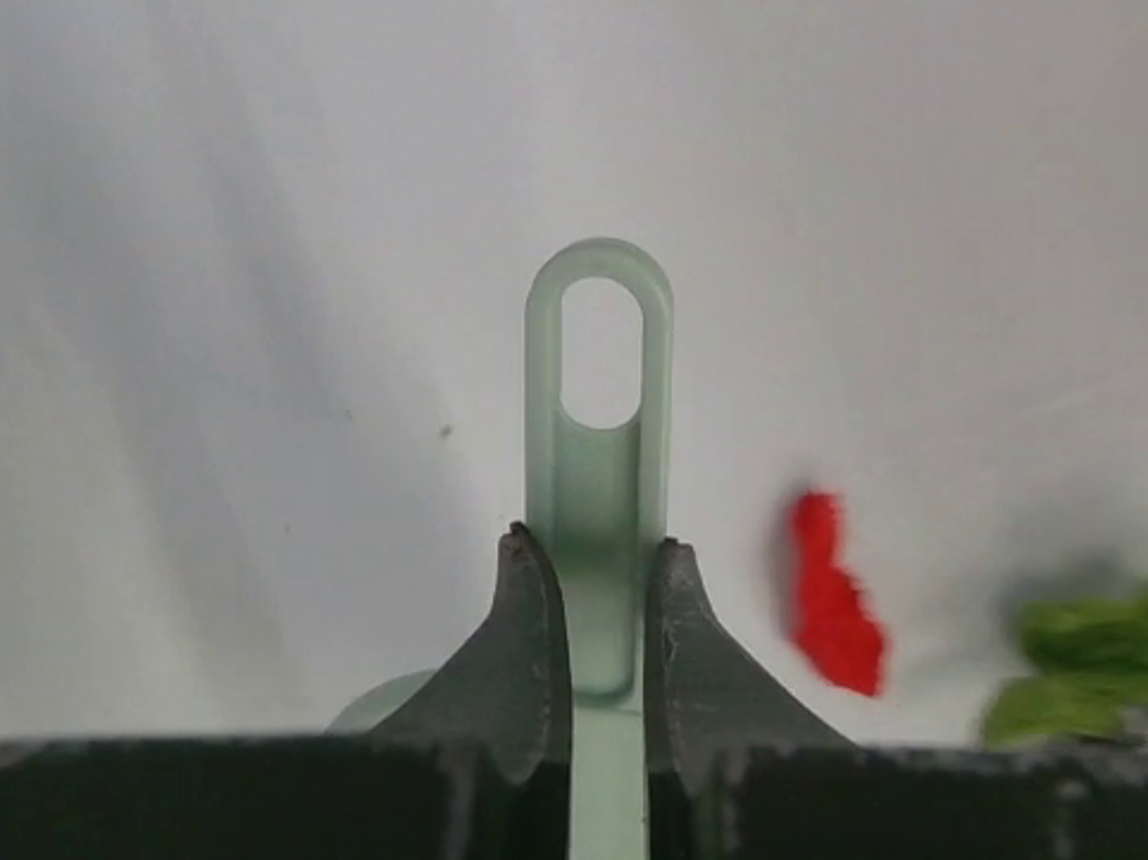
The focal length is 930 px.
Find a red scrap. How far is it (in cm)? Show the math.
Position in the image: (837, 630)
Opposite edges: (793, 508), (859, 692)
Span in the image = sqrt((859 - 793)**2 + (692 - 508)**2) = 195 px
Actual span ~ 7.7 cm
Depth = focal length * actual span / span in the image = 930 * 7.7 / 195 = 36.7 cm
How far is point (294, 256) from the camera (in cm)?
32.8
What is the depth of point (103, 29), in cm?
31.5
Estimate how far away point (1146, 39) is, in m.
0.330
